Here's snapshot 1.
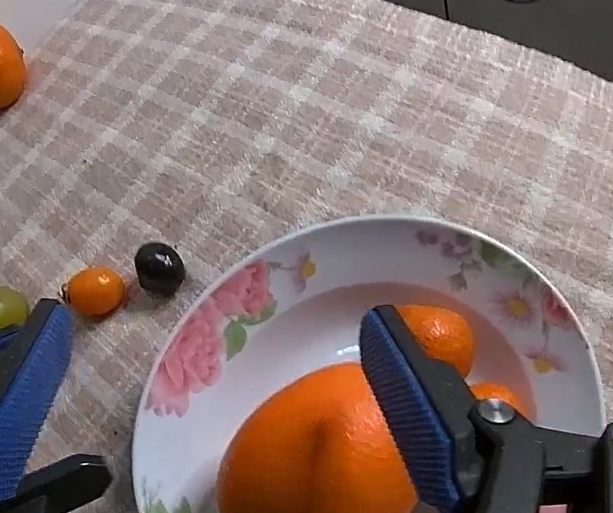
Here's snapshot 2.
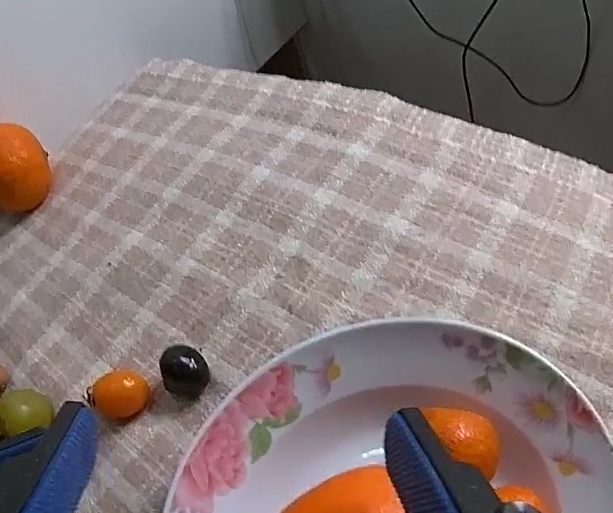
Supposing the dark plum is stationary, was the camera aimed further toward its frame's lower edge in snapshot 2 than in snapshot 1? no
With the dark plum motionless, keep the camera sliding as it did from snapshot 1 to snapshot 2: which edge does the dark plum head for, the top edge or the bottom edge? the bottom edge
